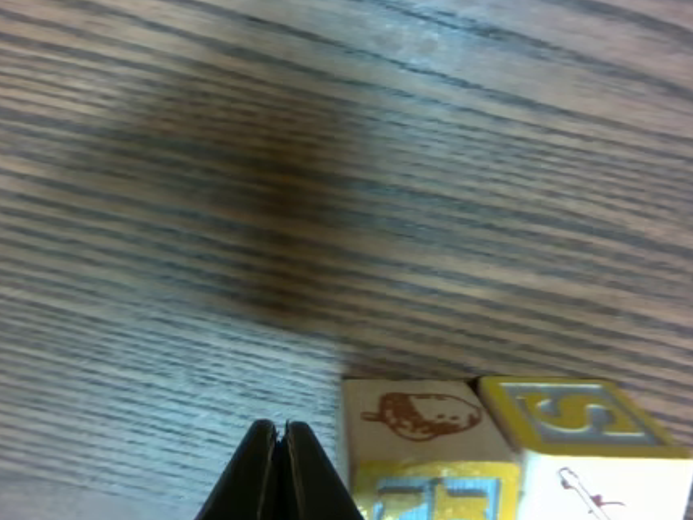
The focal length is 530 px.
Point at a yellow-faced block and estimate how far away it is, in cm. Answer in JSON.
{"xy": [435, 469], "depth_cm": 9.1}
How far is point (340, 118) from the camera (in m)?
0.106
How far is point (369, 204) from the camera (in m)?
0.111
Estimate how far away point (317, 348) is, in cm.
11.9
